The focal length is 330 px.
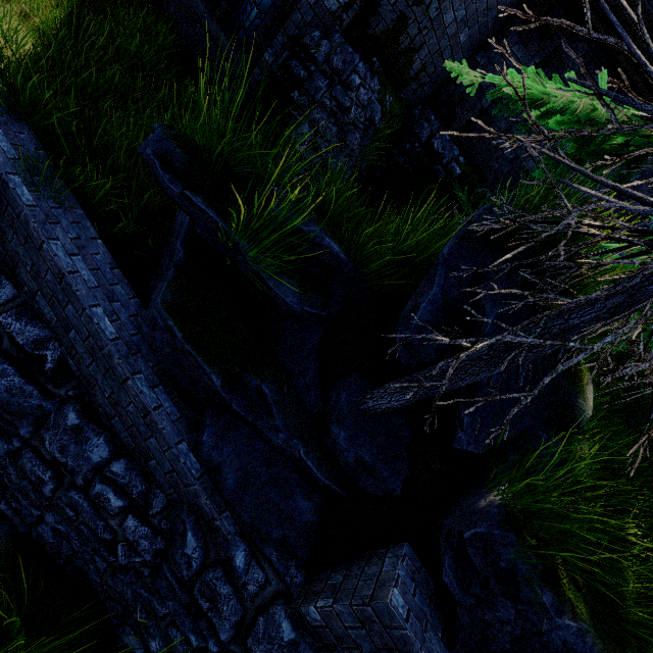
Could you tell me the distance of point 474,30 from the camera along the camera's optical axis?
6.43m

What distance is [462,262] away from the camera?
3.18 metres

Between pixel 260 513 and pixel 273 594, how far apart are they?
0.65 metres

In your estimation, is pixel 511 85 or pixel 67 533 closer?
pixel 511 85

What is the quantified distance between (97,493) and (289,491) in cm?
189

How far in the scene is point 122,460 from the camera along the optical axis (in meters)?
3.24

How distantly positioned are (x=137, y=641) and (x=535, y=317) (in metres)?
4.72

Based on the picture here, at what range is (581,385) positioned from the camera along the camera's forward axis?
3.24 meters

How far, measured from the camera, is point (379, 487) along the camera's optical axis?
9.52ft

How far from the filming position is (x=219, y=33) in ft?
21.1

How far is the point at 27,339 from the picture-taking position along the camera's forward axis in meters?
3.33

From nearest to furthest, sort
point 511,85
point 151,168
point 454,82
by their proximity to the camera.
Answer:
point 511,85, point 151,168, point 454,82

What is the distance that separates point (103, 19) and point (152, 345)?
5.18 metres

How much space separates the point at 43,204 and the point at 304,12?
536 centimetres

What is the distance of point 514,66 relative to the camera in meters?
6.81

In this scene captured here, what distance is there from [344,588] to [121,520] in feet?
7.33

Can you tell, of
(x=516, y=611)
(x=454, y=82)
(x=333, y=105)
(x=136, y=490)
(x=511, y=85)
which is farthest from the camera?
(x=454, y=82)

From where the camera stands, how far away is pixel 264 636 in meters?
2.69

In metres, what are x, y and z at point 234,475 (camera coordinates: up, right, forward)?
(-1.37, -0.85, 3.00)

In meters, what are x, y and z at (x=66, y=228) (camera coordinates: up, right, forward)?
(0.97, -2.57, 3.23)

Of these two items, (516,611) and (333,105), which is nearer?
(516,611)

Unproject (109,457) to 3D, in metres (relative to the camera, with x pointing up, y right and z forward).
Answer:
(-1.30, -2.15, 3.24)
